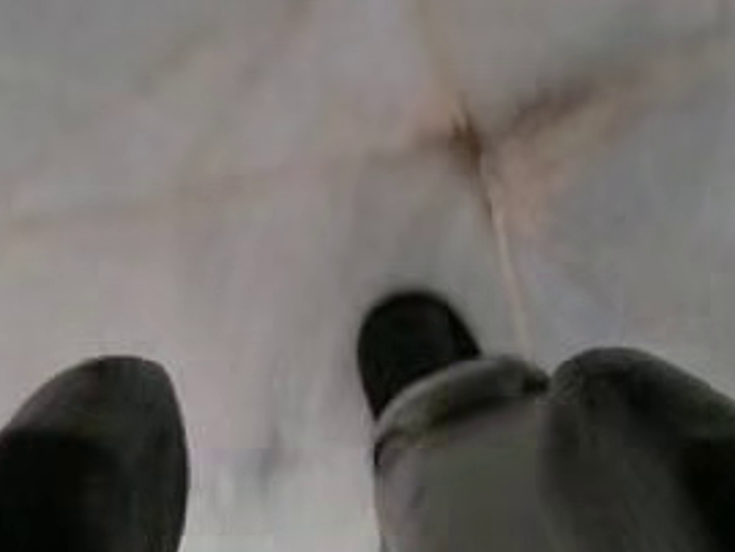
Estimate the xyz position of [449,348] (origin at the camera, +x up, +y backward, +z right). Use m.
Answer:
(-0.041, -0.627, 0.045)

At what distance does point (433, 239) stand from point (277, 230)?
90mm

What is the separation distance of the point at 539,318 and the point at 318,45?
202 millimetres

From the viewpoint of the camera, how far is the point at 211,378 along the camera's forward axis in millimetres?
651

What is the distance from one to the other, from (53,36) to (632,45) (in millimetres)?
333

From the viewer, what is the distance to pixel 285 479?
652 mm

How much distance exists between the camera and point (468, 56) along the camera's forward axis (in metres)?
0.646

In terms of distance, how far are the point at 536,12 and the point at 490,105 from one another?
5.8 centimetres

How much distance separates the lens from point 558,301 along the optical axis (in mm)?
650

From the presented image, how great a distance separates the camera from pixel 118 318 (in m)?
0.651

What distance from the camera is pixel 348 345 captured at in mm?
650

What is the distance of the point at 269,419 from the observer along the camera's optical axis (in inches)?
25.65

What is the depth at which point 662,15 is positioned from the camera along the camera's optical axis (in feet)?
2.121

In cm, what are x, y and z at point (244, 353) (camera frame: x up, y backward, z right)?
(-4.6, -65.1, -7.3)

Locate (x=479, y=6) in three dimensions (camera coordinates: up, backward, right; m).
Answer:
(0.153, -0.646, 0.062)

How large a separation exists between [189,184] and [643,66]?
0.267 m

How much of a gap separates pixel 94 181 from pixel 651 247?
0.324 meters

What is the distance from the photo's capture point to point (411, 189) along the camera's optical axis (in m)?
0.648
